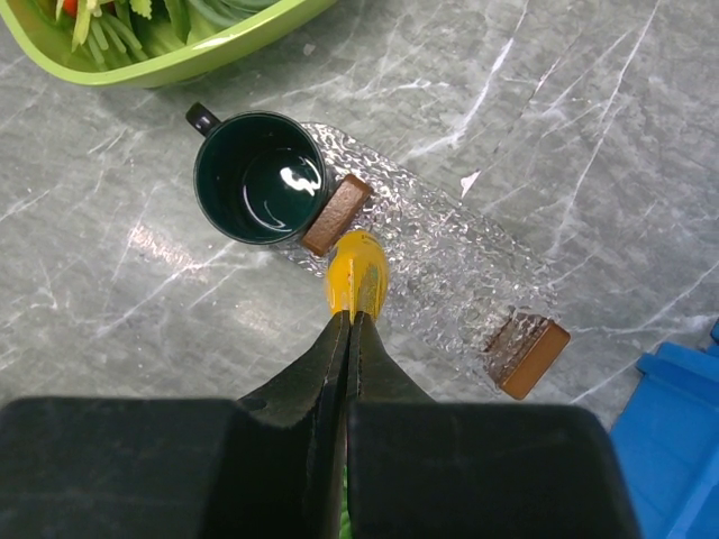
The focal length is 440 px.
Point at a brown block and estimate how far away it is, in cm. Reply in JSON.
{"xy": [353, 191], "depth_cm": 29.9}
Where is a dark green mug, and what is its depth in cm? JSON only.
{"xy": [261, 176], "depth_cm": 36.9}
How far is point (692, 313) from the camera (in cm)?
38.0
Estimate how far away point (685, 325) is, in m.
0.381
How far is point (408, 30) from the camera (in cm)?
37.1
